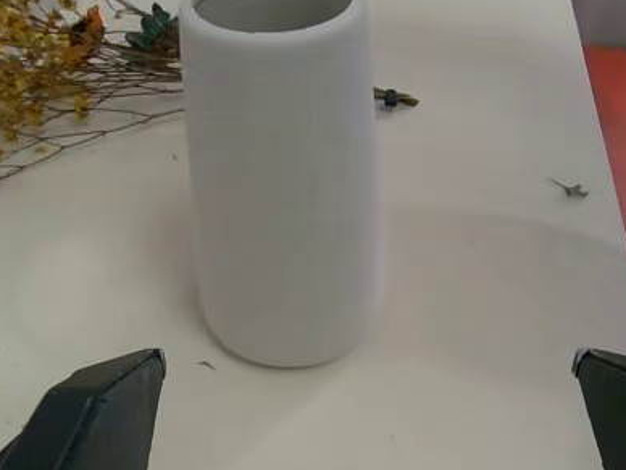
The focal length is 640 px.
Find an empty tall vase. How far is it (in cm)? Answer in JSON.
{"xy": [278, 157], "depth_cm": 20.1}
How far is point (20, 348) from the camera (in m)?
0.288
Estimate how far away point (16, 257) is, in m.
0.325
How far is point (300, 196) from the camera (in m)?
0.213
